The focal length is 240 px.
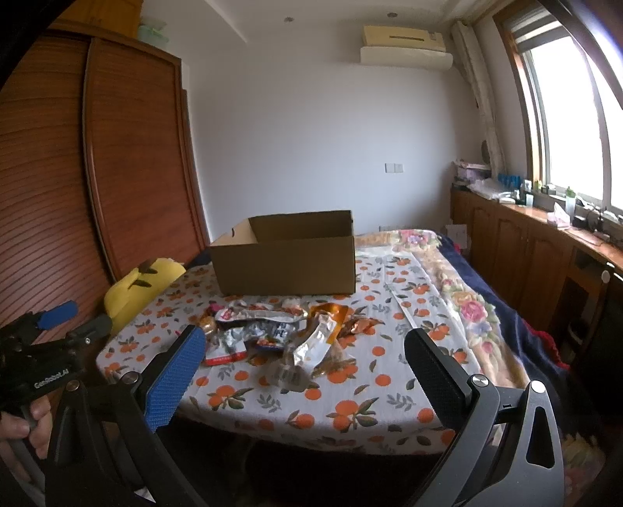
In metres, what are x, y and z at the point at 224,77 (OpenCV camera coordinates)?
(-0.824, -1.826, 1.827)

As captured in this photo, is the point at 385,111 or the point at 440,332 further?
the point at 385,111

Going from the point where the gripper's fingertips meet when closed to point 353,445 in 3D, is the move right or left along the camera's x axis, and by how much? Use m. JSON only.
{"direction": "right", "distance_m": 0.056}

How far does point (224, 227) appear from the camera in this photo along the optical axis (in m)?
2.453

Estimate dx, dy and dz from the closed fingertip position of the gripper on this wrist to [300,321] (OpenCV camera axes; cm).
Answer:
(-0.9, 7.3, 27.6)

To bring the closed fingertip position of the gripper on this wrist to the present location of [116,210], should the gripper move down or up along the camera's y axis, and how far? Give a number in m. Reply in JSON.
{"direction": "up", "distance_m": 0.231}

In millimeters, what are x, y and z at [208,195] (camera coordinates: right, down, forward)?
(-1029, -660, 2338)

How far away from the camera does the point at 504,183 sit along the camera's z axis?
135.9 centimetres

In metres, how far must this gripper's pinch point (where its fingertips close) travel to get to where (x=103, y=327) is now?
0.186

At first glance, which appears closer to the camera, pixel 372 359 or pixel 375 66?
pixel 372 359

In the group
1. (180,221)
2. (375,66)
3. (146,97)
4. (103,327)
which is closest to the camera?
(103,327)

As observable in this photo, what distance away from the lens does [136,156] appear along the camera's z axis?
83.6cm

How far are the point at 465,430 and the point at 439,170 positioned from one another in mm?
2419

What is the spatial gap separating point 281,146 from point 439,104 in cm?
159.9

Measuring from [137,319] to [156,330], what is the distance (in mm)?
93

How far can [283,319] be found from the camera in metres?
0.404

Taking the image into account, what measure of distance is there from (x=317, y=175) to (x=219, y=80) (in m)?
1.464

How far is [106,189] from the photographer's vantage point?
68.5 centimetres

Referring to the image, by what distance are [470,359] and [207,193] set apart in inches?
100.94

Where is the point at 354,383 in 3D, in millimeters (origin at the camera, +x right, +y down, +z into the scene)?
(63, 162, 278)

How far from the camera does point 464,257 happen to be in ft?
5.734

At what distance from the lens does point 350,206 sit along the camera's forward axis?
7.225 feet

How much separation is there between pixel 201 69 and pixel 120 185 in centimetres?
201.2

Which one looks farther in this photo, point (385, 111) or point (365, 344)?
point (385, 111)

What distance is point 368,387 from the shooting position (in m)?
0.268

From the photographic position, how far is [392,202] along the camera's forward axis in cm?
212.3

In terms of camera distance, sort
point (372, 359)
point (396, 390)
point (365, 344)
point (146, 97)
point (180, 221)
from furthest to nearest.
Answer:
1. point (180, 221)
2. point (146, 97)
3. point (365, 344)
4. point (372, 359)
5. point (396, 390)
